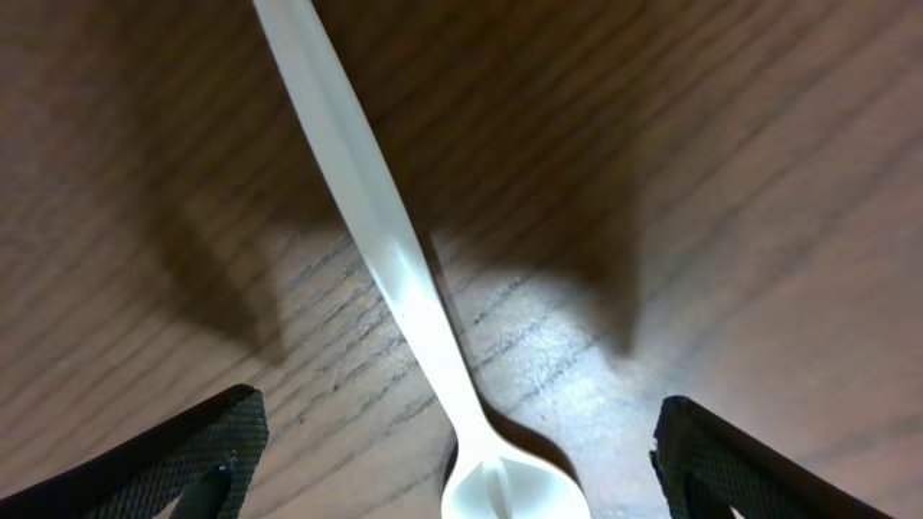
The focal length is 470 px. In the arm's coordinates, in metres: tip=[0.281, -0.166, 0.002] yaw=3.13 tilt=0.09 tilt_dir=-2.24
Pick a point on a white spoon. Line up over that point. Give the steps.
White spoon: pixel (505, 483)
Where the gripper would land: (453, 389)
Offset right in the image ≈ 0.012 m
Offset up in the image ≈ -0.029 m
Image right, in the arm's axes = (cos(yaw), sin(yaw)) = (cos(3.13), sin(3.13)) = (-1.000, 0.012)
Image up, in the arm's axes = (-sin(yaw), cos(yaw)) = (-0.012, -1.000)
Move = offset right * image right + offset up * image up = 0.012 * (-1.000, 0.012) + (-0.029) * (-0.012, -1.000) = (-0.012, 0.029) m
Target = tip + move = (0.281, -0.166) + (-0.012, 0.029) = (0.269, -0.137) m
Length of the move = sqrt((-0.012)^2 + 0.029^2) = 0.031 m
Lined up before the move (within 0.02 m)? 0.031 >= 0.02, so no
